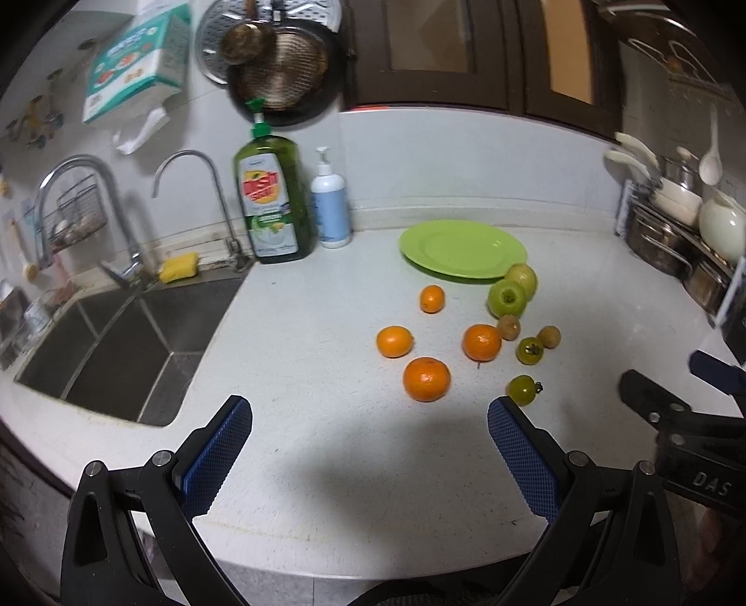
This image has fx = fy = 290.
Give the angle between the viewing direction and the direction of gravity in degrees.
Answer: 54
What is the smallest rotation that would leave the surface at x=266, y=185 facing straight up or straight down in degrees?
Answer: 89
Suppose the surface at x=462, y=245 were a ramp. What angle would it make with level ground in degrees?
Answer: 1
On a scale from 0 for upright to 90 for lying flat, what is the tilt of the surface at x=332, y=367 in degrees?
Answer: 90
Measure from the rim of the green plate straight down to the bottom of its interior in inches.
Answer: 0.6
